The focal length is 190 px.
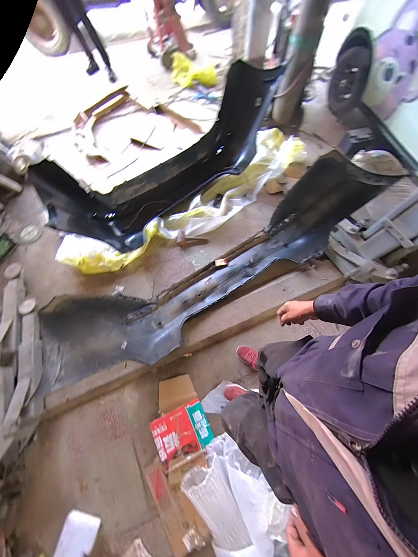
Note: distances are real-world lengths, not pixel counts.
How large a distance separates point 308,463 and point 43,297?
1.956m

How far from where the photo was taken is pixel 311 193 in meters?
1.414

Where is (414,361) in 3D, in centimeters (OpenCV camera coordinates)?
(19.2, 7.8, 18.1)

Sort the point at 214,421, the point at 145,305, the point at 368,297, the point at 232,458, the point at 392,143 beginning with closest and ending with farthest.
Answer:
the point at 368,297 → the point at 232,458 → the point at 214,421 → the point at 145,305 → the point at 392,143

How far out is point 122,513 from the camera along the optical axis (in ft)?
3.628

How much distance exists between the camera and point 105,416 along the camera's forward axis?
1.283m

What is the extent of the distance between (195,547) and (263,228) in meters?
2.085

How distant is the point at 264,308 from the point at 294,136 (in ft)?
6.136

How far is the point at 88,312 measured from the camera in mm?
1168

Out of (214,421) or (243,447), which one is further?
(214,421)

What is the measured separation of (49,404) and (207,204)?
1.967 metres

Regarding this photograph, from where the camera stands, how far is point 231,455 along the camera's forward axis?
113.7 centimetres

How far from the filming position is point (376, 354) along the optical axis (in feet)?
0.722

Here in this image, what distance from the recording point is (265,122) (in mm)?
2148

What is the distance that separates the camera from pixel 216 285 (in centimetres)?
154.1

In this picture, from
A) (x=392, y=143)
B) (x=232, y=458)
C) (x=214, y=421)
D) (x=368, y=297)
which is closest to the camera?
(x=368, y=297)

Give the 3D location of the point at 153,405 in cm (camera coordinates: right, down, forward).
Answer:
(-37.9, 86.0, 130.9)

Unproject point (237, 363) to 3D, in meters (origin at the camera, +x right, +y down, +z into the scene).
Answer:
(0.204, 0.604, 1.371)

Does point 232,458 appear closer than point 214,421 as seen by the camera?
Yes

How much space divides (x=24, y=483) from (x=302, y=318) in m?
1.867

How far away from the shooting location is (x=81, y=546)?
3.408 ft

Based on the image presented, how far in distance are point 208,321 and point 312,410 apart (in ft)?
3.873

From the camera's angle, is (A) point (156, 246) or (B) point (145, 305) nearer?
(B) point (145, 305)
